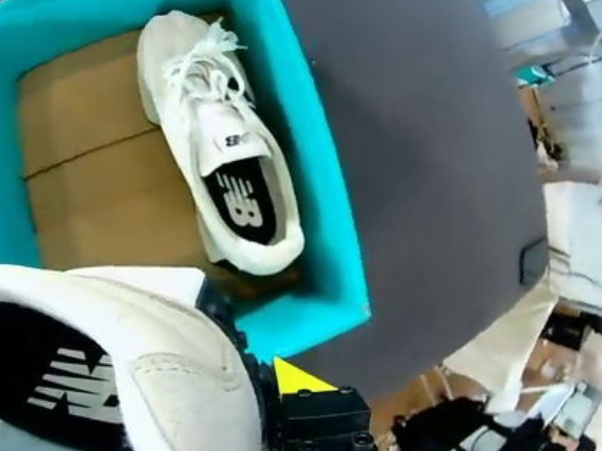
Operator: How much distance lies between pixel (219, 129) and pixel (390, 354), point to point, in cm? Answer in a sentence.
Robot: A string stretched from pixel (219, 129) to pixel (390, 354) would measure 38.0 cm.
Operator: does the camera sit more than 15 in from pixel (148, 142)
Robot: no
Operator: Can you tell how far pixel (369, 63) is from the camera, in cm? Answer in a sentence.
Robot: From where the picture was taken, pixel (369, 63) is about 38.7 cm away.
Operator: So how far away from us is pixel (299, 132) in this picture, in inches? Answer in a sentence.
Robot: Pixel (299, 132) lies at roughly 9.6 in from the camera.
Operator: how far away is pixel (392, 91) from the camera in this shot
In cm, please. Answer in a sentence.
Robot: The camera is separated from pixel (392, 91) by 40.0 cm.
